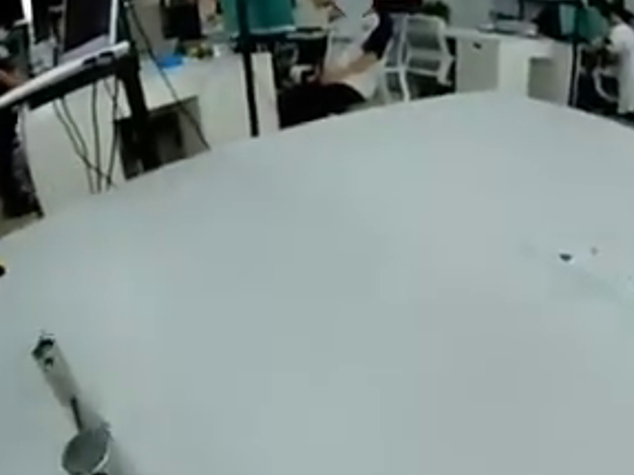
Q: Compute the depth of the spot at pixel column 82, row 71 in camera coordinates. In cm, please. Digits only.
A: 58.3
Q: Now find how far the spot at pixel column 429, row 255 is from the spot at pixel column 263, row 131. In cm, please. Digits only.
A: 200.2
Q: Which is closer to where the photo was taken from, the spot at pixel column 429, row 255 or the spot at pixel column 184, row 20?
A: spot at pixel column 429, row 255
Q: Please report the distance between the lens and the spot at pixel column 381, row 215. In cm, please. Digits only.
A: 40.8
Q: Find the depth of the spot at pixel column 263, row 131. In cm, please. Digits only.
A: 224.1
Q: the depth at the spot at pixel column 546, row 96 in cm? Digits only.
A: 342.0
Q: Distance of the spot at pixel column 62, row 241 from the lens in cm? Digits only.
A: 44.6
